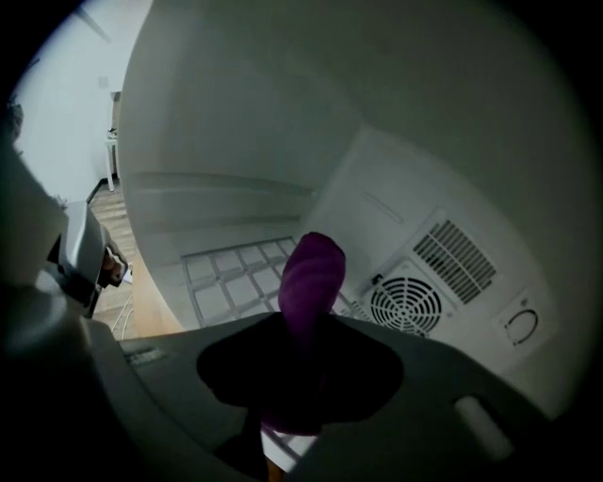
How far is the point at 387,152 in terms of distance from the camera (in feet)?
0.412

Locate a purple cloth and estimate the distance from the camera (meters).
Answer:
(310, 277), 0.108 meters

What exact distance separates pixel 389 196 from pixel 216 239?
188mm

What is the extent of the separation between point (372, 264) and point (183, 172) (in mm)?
201

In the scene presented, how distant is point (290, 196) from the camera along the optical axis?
0.158 m

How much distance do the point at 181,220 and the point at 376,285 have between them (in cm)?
20.9

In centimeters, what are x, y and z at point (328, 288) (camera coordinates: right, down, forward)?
(2.1, 3.9, 10.9)

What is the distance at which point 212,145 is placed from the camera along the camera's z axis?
0.076 meters

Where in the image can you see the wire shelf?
[236, 277]

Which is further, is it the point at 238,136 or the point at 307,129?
the point at 307,129

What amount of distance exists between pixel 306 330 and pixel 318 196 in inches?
6.04

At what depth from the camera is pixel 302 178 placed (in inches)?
5.87

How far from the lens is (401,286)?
0.428 feet

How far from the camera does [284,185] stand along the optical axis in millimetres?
142

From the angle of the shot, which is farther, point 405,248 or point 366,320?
point 366,320

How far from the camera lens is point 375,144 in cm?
13.2

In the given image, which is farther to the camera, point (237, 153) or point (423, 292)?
point (423, 292)

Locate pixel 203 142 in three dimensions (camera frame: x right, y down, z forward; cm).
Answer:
(-6.4, -6.3, 7.1)

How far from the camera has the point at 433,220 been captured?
4.33 inches

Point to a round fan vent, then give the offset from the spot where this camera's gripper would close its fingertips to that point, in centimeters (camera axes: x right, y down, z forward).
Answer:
(411, 307), offset (12.3, 2.0, 1.5)
